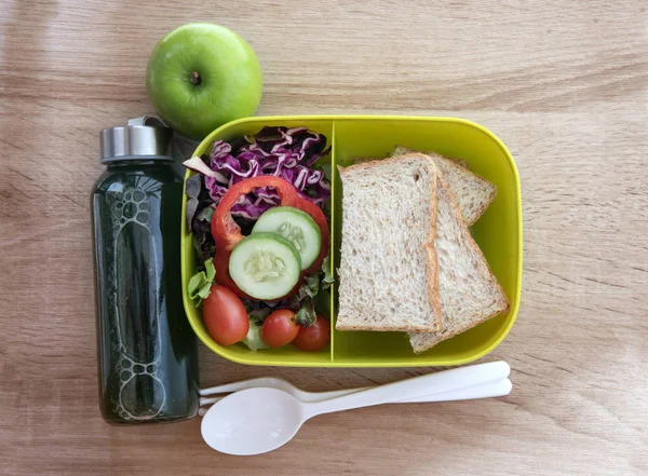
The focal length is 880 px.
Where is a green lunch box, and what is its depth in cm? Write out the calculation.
Pixel: (382, 145)
Edge pixels: (201, 339), (515, 167)
Span in the image = √((515 - 201)² + (339 - 167)²) = 358 px
Real span ≈ 21.6 cm
Depth = focal length × real span / span in the image = 880 × 21.6 / 358 = 53.1 cm
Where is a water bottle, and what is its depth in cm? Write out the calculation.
Pixel: (142, 281)
Edge pixels: (133, 125), (148, 421)
Span in the image = √((148 - 133)² + (421 - 125)²) = 296 px
Real span ≈ 17.3 cm
Depth = focal length × real span / span in the image = 880 × 17.3 / 296 = 51.4 cm
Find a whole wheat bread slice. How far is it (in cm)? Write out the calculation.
Pixel: (390, 246)
Edge pixels: (386, 330), (394, 158)
Span in the image = √((394 - 386)² + (330 - 158)²) = 172 px
Real span ≈ 10.3 cm
Depth = focal length × real span / span in the image = 880 × 10.3 / 172 = 52.7 cm
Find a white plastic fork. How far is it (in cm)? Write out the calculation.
Pixel: (322, 396)
Edge pixels: (201, 392), (510, 392)
Span in the image = 510 - 201 = 309 px
Real span ≈ 19.0 cm
Depth = focal length × real span / span in the image = 880 × 19.0 / 309 = 54.1 cm
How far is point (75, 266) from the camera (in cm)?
56.3
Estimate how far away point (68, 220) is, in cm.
56.2
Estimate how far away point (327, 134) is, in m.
0.542
